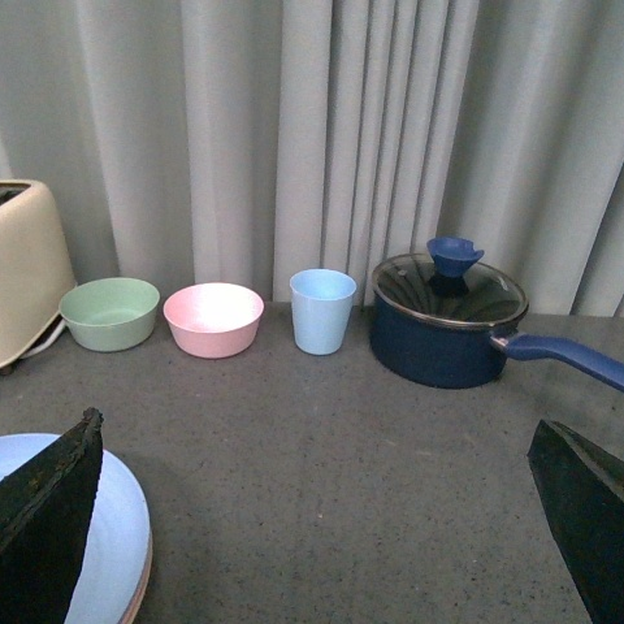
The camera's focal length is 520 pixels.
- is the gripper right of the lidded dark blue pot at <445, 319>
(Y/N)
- N.
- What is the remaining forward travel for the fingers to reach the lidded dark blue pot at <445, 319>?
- That'd be 0.366 metres.
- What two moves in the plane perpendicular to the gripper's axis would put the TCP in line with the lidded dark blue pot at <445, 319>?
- Shift 0.164 metres right and 0.186 metres down.
